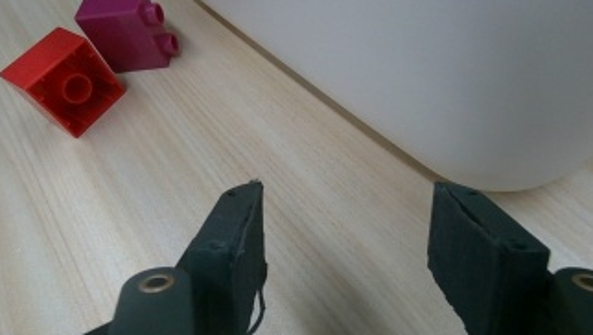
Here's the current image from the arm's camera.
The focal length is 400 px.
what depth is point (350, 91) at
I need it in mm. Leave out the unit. 139
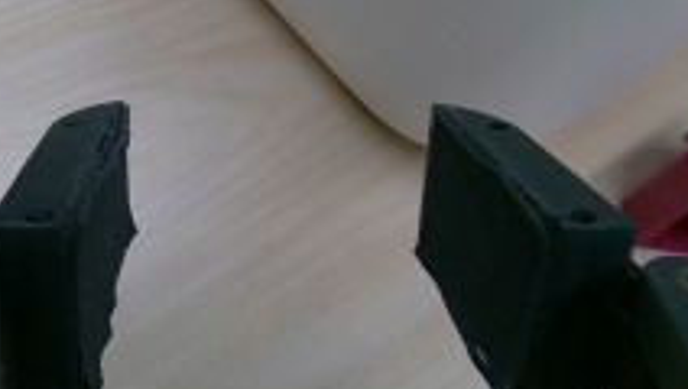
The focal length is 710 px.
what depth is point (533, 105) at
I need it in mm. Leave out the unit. 179
